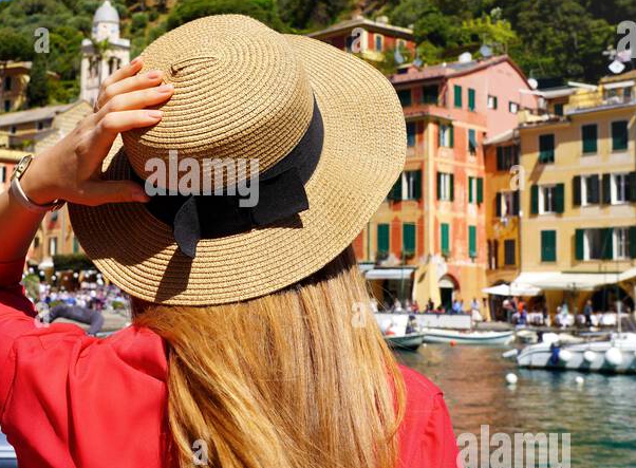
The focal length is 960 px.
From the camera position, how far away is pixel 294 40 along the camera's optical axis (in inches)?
60.6

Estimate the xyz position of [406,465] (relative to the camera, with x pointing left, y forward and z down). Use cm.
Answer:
(-11, 119, 28)

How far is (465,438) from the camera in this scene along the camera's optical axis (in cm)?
1285

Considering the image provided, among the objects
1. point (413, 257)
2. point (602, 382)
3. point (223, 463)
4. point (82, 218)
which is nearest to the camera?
point (223, 463)

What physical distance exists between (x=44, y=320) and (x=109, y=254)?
27735 mm

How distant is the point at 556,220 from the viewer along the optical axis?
43.2 meters

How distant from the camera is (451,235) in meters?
45.2

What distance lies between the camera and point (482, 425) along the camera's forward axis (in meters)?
16.0

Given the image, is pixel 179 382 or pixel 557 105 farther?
pixel 557 105

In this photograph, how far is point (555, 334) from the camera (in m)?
34.3

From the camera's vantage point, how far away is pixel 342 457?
1145 mm

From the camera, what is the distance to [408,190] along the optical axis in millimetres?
45455

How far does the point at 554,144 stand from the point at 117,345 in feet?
144

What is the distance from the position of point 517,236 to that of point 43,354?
1757 inches

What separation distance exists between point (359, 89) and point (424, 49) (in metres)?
65.9

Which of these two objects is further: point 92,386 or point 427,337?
point 427,337

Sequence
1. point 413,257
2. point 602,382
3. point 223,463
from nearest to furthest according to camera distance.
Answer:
point 223,463, point 602,382, point 413,257

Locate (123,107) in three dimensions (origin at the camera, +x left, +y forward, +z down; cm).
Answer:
(24, 115, -16)

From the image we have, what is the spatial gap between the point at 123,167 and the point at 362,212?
335mm

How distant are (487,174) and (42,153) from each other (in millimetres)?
46376

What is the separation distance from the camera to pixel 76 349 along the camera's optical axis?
120 cm

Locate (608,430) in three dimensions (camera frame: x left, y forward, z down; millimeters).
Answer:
(-4554, 15879, 3118)

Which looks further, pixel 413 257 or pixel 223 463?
pixel 413 257
